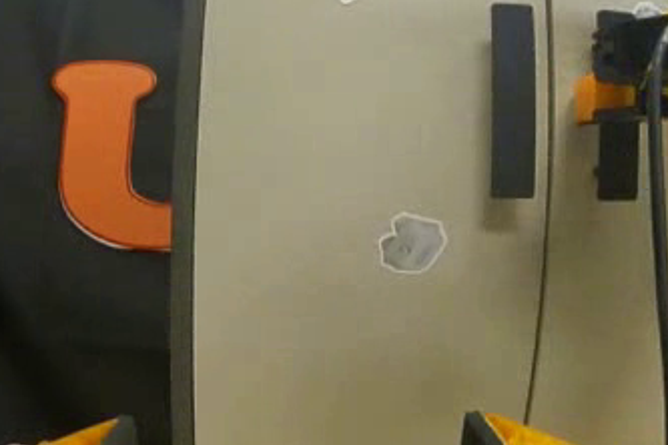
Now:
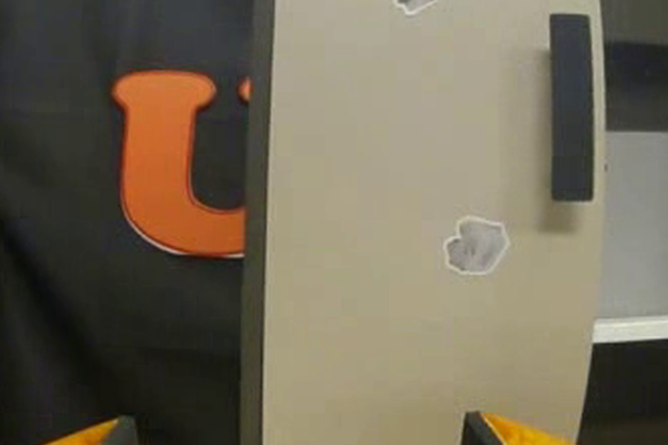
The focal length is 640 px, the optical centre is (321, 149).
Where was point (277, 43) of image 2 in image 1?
[208, 31]
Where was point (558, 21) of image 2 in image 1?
[500, 11]
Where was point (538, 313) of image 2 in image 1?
[477, 313]
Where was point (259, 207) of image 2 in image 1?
[187, 200]
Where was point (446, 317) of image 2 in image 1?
[380, 316]
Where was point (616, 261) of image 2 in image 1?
hidden
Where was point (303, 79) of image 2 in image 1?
[234, 68]
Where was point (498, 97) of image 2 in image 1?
[435, 89]
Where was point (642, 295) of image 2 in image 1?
hidden
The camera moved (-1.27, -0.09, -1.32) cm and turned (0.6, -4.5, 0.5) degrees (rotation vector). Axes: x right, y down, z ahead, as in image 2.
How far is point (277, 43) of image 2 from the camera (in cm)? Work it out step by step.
In image 1: (208, 31)
Lens distortion: too large to triangulate
Estimated depth ≈ 42.9 cm
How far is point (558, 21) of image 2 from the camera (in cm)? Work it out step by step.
In image 1: (500, 11)
Lens distortion: too large to triangulate
Estimated depth ≈ 38.0 cm
